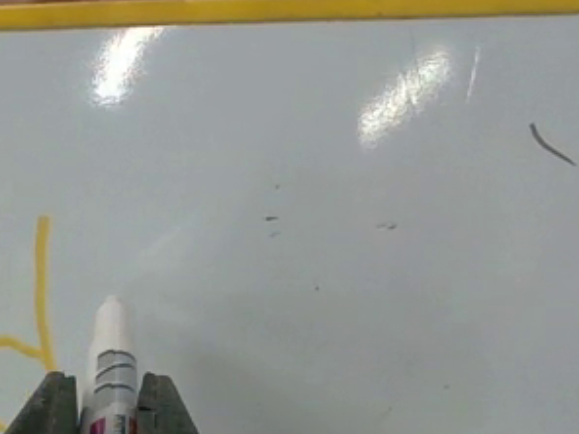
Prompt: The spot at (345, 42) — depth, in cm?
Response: 19.1 cm.

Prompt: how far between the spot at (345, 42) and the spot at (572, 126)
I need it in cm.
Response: 5.2 cm.

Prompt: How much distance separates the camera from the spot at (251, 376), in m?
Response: 0.208 m.

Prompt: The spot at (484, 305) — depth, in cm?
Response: 20.3 cm.

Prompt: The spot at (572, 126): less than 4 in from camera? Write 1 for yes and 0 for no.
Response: 0

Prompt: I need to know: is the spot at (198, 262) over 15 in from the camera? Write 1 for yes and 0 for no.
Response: 0

